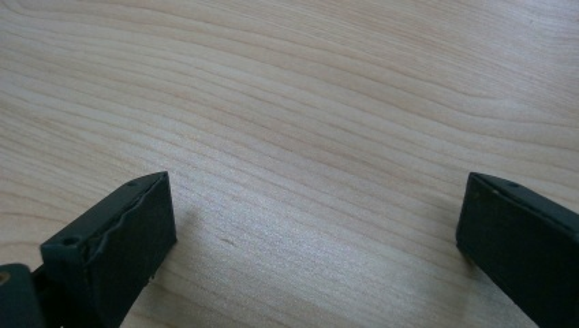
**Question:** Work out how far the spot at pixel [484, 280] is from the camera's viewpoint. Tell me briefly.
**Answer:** About 0.089 metres.

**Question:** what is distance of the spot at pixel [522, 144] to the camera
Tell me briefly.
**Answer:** Looks like 0.110 metres.

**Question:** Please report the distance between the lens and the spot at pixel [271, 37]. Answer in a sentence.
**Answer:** The camera is 0.137 metres from the spot at pixel [271, 37].

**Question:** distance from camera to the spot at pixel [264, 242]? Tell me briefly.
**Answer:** 0.095 metres.

